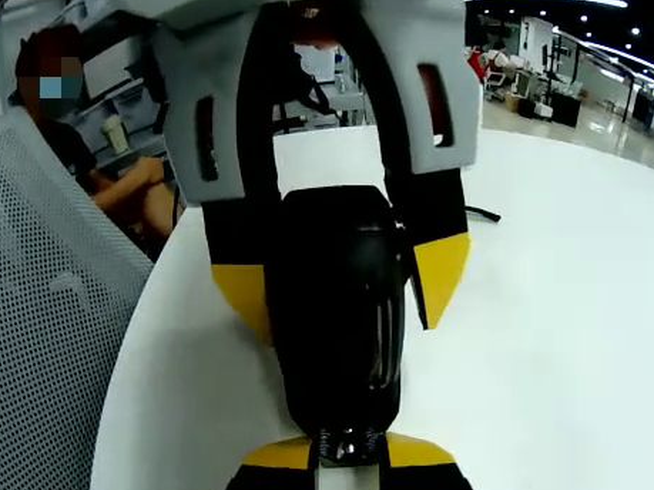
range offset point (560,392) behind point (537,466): 2.6 cm
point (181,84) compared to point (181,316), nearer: point (181,84)
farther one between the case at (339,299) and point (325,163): point (325,163)
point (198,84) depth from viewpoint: 8.1 cm
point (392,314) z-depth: 9.0 cm
